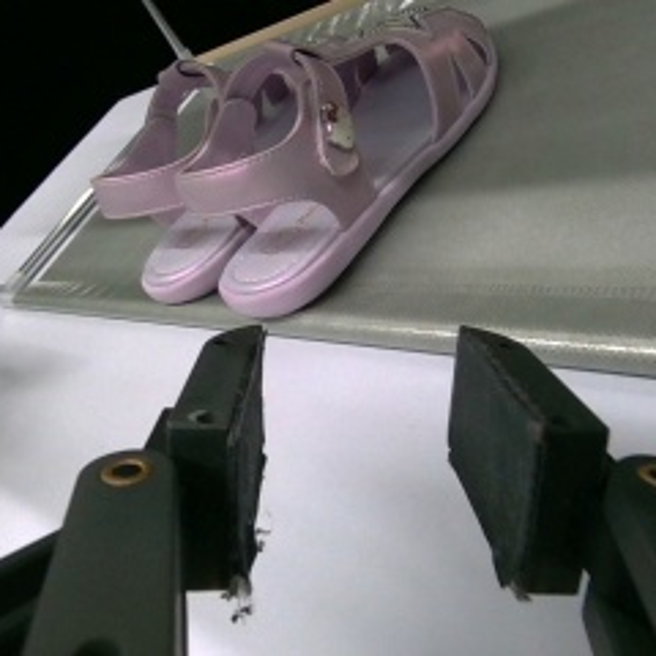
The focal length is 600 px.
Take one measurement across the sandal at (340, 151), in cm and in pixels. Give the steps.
True size ≈ 8.2 cm
Opposite edges: (244, 66), (398, 202)
Size in pixels = √((398 − 244)² + (202 − 66)²) = 205 px
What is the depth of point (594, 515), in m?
0.073
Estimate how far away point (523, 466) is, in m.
0.075
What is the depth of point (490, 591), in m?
0.134
